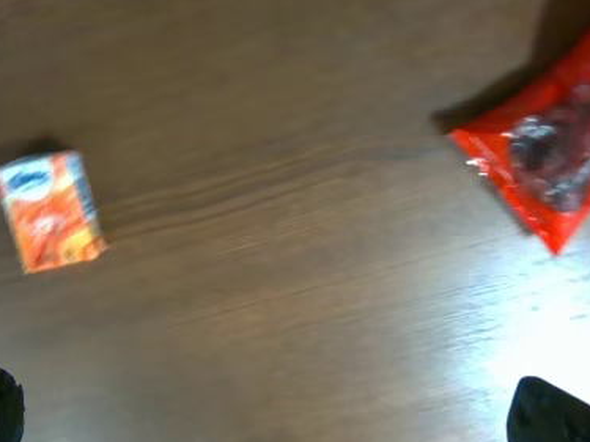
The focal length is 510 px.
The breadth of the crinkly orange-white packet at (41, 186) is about 0.057 m.
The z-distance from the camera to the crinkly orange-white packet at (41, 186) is 0.341 m.
